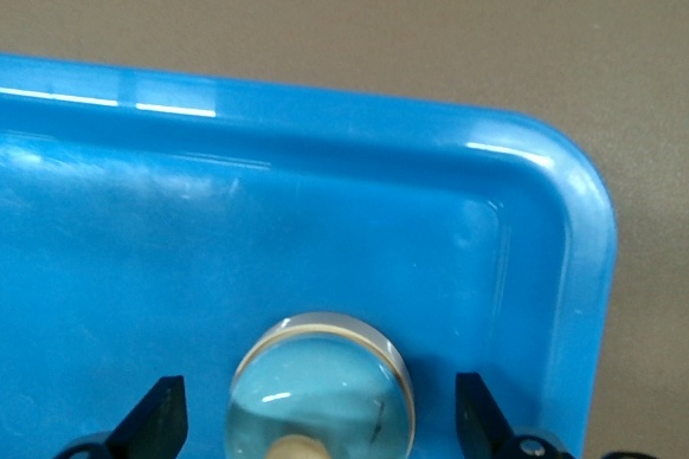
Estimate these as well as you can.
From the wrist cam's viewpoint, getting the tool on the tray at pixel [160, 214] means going up.
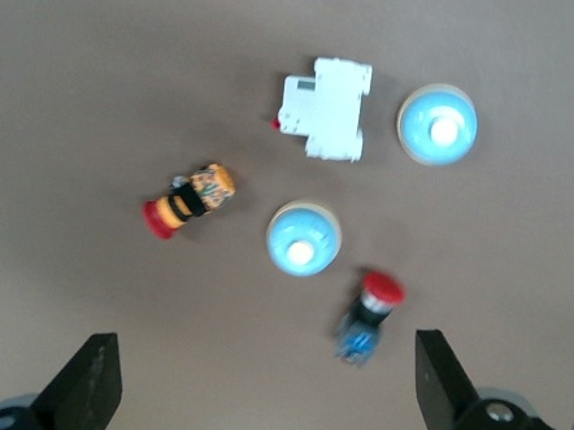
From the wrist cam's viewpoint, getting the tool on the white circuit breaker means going up.
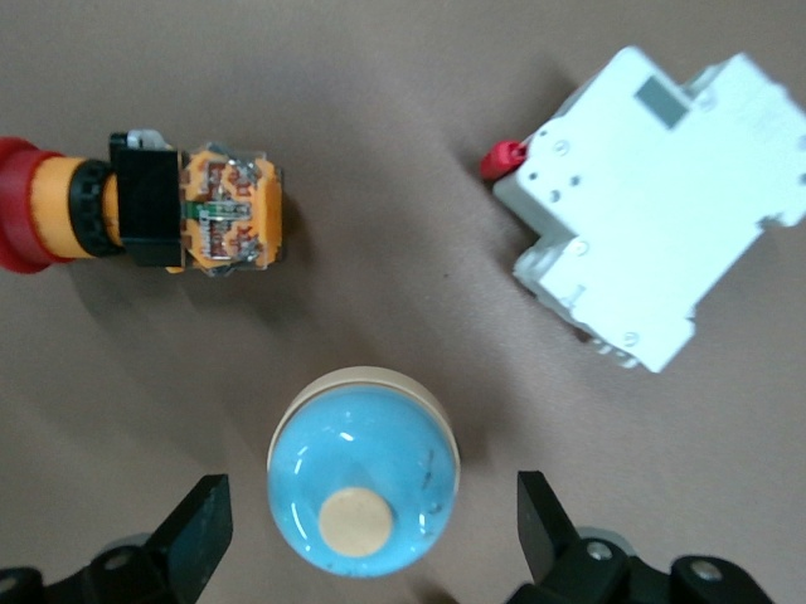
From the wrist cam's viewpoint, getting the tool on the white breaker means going up.
